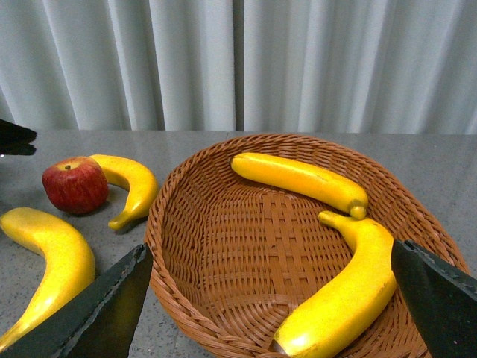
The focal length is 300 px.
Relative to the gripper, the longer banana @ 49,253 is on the left.
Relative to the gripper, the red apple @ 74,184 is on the left.
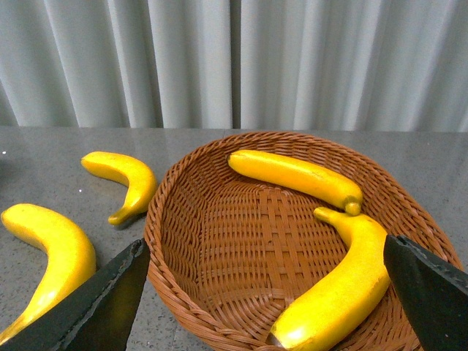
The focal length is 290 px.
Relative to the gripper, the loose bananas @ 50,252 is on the left.
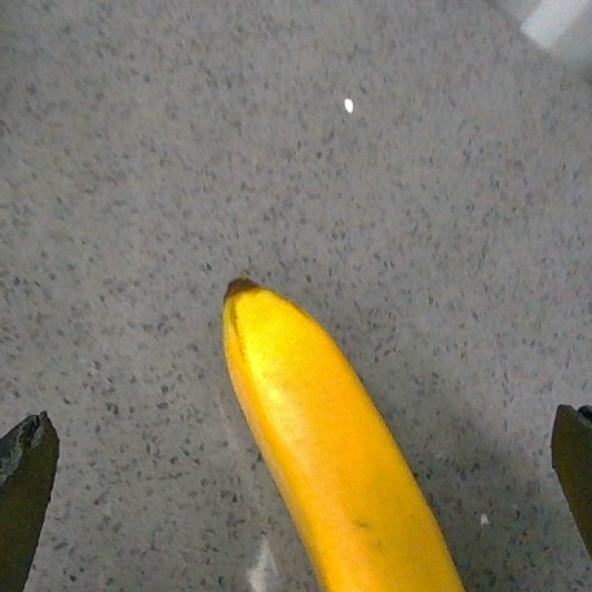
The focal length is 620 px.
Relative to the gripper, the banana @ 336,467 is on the right.
